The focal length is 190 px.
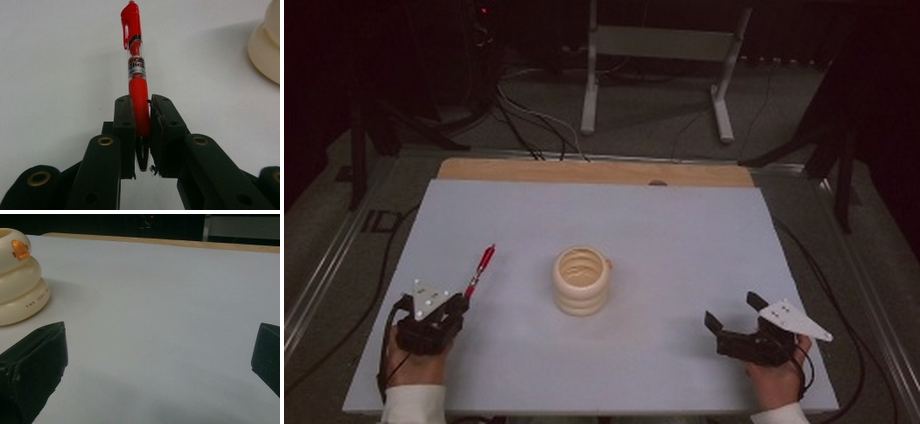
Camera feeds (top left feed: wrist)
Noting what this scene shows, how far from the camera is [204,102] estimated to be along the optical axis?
19.0 centimetres

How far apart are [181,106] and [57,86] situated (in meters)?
0.130

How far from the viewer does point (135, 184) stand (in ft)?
0.473

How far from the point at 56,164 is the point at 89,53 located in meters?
0.134

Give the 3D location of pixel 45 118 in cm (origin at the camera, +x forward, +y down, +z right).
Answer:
(17.2, 1.3, -9.0)

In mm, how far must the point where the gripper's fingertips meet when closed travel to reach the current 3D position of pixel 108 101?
80

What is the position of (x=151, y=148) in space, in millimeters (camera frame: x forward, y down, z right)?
(93, 21, 5)

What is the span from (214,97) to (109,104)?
10.4cm

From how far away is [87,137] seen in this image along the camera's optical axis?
0.536 feet

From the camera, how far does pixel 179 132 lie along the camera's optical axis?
7.8 centimetres

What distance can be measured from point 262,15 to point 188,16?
10.4 centimetres

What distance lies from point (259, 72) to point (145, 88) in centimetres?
16.7

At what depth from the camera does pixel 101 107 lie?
18.2cm

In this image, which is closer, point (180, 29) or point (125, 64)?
point (125, 64)

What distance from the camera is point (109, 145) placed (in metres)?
0.070

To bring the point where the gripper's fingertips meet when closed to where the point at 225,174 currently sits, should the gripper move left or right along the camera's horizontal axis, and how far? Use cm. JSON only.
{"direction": "right", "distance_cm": 2.5}

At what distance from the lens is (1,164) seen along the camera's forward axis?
0.477 ft

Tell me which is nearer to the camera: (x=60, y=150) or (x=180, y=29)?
(x=60, y=150)

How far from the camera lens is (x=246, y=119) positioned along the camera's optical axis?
181 millimetres

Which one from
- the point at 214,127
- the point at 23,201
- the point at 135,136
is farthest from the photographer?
the point at 214,127

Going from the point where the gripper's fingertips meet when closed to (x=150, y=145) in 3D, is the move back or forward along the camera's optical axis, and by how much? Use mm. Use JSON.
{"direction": "back", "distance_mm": 19}

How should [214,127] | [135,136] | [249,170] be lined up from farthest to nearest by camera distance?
[214,127] → [249,170] → [135,136]

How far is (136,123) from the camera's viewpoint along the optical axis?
9.7cm

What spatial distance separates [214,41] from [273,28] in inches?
2.72

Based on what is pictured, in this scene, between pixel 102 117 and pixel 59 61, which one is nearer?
pixel 102 117

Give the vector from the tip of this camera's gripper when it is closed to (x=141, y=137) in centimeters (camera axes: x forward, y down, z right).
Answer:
(-1.8, 0.9, 0.0)

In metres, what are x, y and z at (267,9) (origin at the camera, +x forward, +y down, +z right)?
(0.198, -0.094, 0.125)
